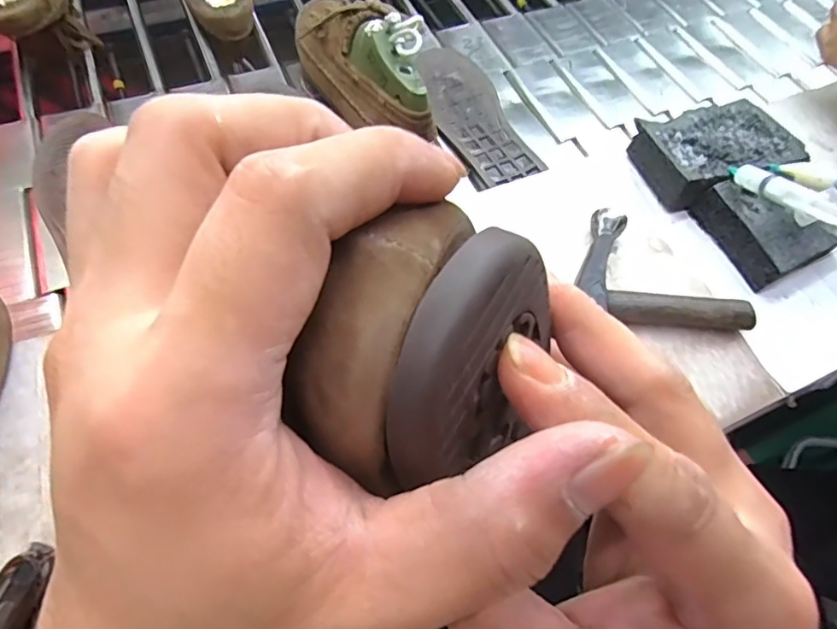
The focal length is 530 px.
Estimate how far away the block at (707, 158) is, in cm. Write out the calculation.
Edge pixels: (642, 178), (778, 122)
Real span: about 12.9 cm
Span in the image = sqrt((778 - 642)^2 + (178 - 122)^2) = 147 px
Distance from the camera = focal length * real span / span in the image = 530 * 12.9 / 147 = 46.5 cm
